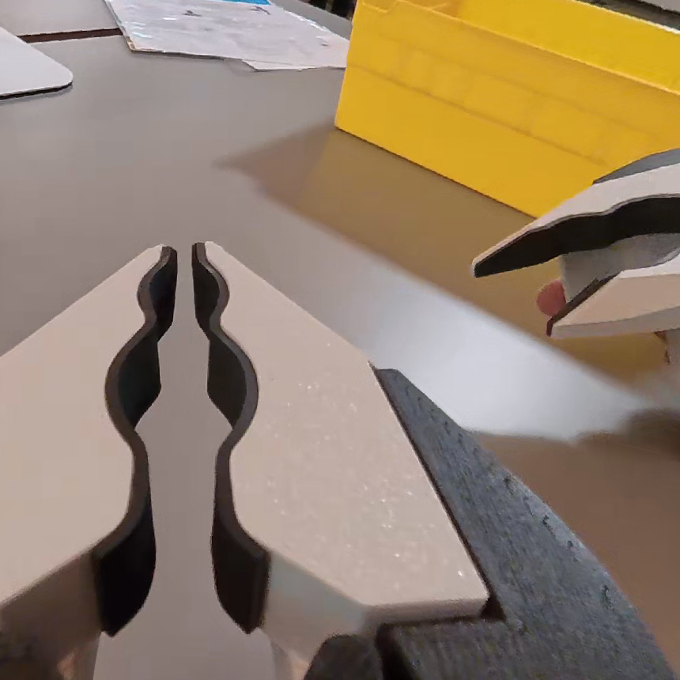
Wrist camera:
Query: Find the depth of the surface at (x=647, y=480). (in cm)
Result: 30.0 centimetres
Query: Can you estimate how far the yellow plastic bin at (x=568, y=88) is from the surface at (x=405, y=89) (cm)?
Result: 10.4 centimetres
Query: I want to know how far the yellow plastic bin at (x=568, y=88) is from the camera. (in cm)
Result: 41.7 centimetres
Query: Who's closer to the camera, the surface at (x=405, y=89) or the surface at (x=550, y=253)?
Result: the surface at (x=550, y=253)
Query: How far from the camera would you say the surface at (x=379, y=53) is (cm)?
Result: 46.0 centimetres
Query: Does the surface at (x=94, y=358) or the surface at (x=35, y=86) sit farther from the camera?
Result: the surface at (x=35, y=86)
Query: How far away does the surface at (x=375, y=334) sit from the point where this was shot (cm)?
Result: 31.9 centimetres
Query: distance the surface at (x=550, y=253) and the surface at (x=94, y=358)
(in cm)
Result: 20.8 centimetres
